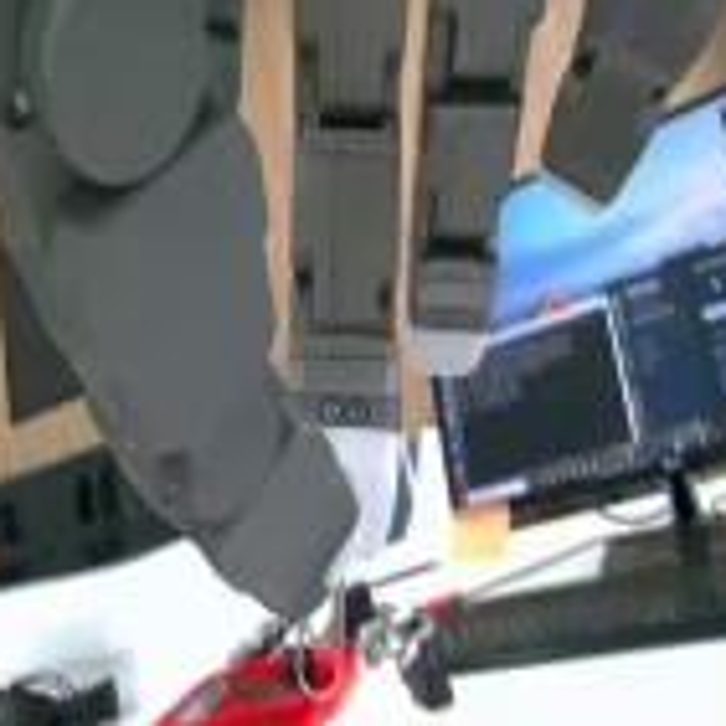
Input: The spot at (33, 548): how much farther than the spot at (661, 244)? (in cm) Spell it out.
Output: Twenty-two centimetres
Input: The spot at (666, 409) or the spot at (543, 84), farther from camera?
Output: The spot at (543, 84)
Input: Tell me the distance from the camera to the spot at (538, 476). (in cm) Spell it out.
Output: Ninety-one centimetres
Input: Could you estimate how far the spot at (605, 517) is from the camera? (in cm) Spell it out.
Output: One hundred eleven centimetres
